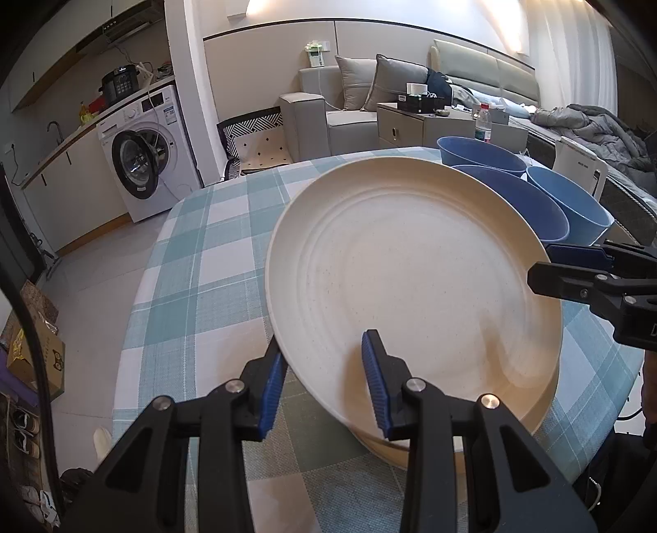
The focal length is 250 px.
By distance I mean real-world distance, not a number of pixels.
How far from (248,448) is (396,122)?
46.81 inches

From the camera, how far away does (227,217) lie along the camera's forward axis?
0.395m

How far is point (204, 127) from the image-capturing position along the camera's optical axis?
1.249 m

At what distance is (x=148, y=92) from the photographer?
36.79 inches

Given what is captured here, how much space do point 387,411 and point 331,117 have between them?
1.681 metres

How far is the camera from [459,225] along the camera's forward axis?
0.560ft

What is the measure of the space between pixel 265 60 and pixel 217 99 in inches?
19.20

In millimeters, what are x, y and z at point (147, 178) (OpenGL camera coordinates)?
(-1121, 586, -1202)

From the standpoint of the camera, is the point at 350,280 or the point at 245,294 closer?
the point at 350,280

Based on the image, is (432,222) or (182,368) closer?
(432,222)

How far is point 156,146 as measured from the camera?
1.163 m

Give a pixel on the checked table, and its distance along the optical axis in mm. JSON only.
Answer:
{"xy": [197, 287], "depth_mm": 282}

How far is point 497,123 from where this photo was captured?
80.4 centimetres

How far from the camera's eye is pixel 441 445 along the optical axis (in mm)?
49

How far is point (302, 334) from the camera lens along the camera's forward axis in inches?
4.87

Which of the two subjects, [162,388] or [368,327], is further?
[162,388]

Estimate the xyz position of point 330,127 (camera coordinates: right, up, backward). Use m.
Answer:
(0.021, 0.815, -1.255)

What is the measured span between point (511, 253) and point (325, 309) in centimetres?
14.8

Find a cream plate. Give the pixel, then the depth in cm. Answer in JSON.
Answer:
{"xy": [415, 287], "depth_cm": 14.7}
